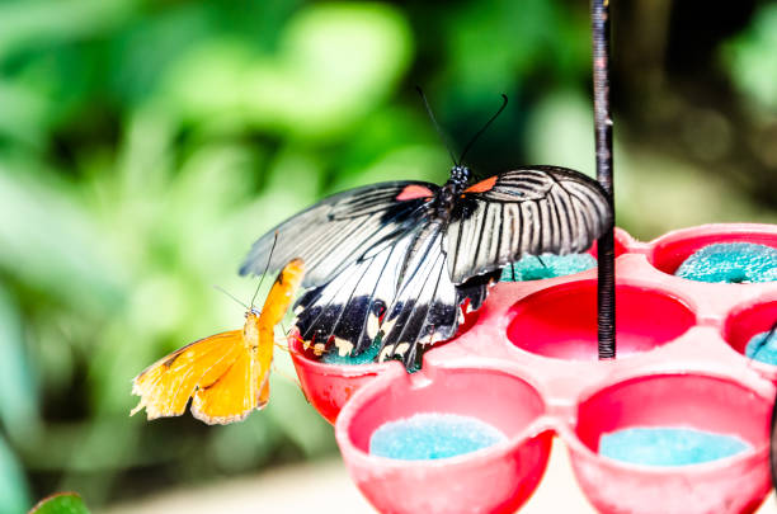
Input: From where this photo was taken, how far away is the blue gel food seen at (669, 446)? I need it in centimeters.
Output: Depth: 32.6 cm.
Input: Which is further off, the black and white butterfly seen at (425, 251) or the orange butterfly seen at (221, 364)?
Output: The orange butterfly is farther.
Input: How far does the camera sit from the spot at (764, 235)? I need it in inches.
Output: The spot at (764, 235) sits about 15.6 in away.
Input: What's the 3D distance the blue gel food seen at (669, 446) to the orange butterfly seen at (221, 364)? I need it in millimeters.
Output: About 162 mm apart.
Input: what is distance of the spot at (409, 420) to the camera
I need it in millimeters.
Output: Estimated at 344 mm.
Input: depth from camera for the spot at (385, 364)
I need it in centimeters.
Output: That's 34.7 cm.
